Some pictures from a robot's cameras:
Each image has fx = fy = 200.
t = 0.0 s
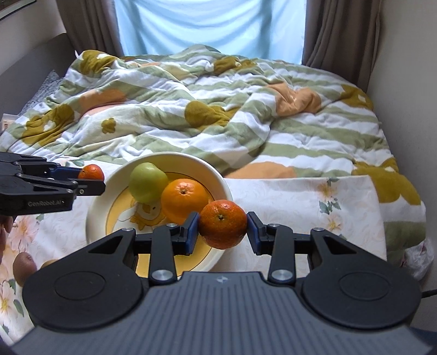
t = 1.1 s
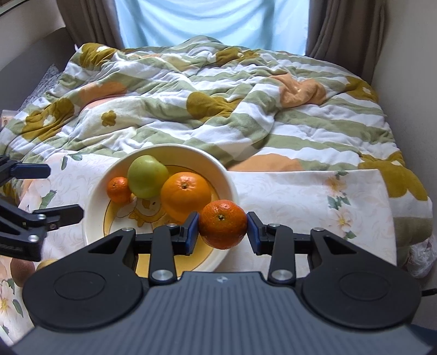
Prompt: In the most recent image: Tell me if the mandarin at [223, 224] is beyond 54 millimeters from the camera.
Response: Yes

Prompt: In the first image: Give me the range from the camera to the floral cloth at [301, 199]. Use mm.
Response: Roughly 272 millimeters

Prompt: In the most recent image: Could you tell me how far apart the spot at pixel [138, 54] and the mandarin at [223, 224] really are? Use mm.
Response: Roughly 1133 millimeters

